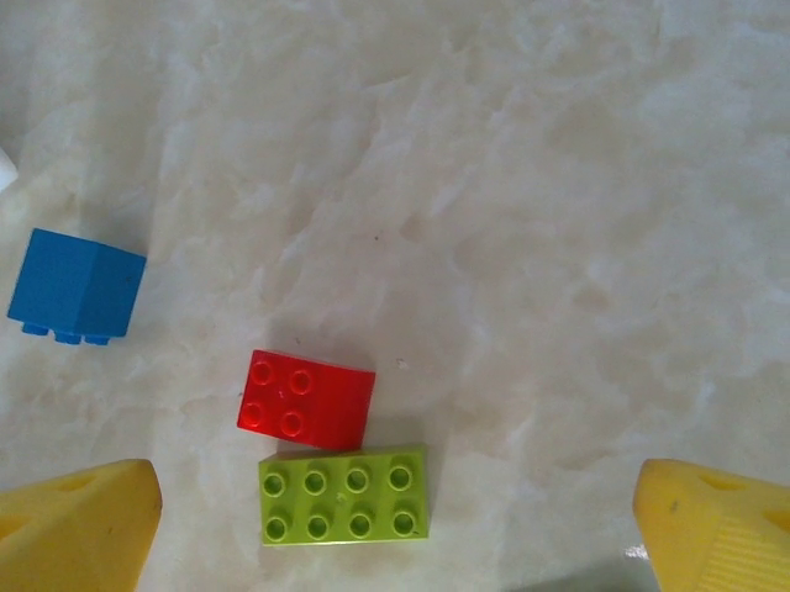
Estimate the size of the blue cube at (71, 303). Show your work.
Actual size ≈ 4.3 cm
Edge pixels: (61, 341), (90, 241)
Apparent size = sqrt((90 - 61)^2 + (341 - 241)^2) = 104 px
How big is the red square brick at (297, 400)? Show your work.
Actual size ≈ 5.0 cm
Edge pixels: (243, 389), (366, 414)
Apparent size = sqrt((366 - 243)^2 + (414 - 389)^2) = 126 px
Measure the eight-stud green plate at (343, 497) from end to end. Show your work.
Actual size ≈ 6.3 cm
Edge pixels: (260, 499), (427, 492)
Apparent size = sqrt((427 - 260)^2 + (499 - 492)^2) = 167 px
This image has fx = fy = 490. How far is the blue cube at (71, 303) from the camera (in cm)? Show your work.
Distance = focal length * actual size / apparent size = 490 * 4.3 / 104 = 20.3 cm
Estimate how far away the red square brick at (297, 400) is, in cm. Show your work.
Distance = focal length * actual size / apparent size = 490 * 5.0 / 126 = 19.4 cm
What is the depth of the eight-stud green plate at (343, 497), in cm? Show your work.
Distance = focal length * actual size / apparent size = 490 * 6.3 / 167 = 18.5 cm
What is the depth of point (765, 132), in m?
0.195
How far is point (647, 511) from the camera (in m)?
0.091
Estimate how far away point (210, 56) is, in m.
0.232
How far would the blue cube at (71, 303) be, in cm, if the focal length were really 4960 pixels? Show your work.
Distance = focal length * actual size / apparent size = 4960 * 4.3 / 104 = 205.1 cm
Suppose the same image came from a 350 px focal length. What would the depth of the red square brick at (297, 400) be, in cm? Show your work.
Distance = focal length * actual size / apparent size = 350 * 5.0 / 126 = 13.9 cm
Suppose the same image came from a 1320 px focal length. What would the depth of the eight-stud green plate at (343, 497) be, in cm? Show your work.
Distance = focal length * actual size / apparent size = 1320 * 6.3 / 167 = 49.8 cm
